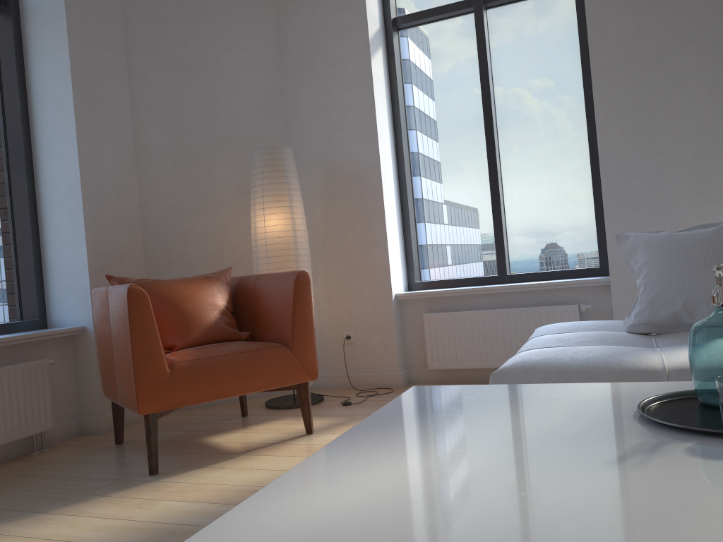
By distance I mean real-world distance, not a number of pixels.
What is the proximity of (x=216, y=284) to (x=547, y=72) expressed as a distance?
8.28 ft

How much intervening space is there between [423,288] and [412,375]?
60 cm

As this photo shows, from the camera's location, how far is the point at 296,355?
2.97 metres

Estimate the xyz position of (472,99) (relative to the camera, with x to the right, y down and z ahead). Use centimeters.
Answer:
(75, -117, 425)

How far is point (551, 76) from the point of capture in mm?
4052

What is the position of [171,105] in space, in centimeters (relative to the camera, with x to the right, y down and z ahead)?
(-120, -105, 397)

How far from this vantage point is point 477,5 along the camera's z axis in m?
4.09

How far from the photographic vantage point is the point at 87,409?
3484 millimetres

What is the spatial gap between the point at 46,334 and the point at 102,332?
0.50 meters

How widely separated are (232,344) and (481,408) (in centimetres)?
184

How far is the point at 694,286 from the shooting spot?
2.29m

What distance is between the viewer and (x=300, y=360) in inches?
117

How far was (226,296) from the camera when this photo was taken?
3.23 meters

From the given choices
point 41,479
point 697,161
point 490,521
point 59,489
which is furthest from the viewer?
point 697,161

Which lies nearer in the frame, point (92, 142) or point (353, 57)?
point (92, 142)

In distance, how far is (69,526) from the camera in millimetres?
2092

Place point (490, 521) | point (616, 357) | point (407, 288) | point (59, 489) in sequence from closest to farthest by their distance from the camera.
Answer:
point (490, 521), point (616, 357), point (59, 489), point (407, 288)

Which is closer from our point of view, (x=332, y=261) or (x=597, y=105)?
(x=597, y=105)

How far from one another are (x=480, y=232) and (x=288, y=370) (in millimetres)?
1897

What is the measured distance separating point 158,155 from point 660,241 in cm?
291

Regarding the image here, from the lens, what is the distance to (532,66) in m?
4.09

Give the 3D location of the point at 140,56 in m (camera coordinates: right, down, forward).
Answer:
(-1.38, -1.34, 3.91)

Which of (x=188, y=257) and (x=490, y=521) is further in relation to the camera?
(x=188, y=257)
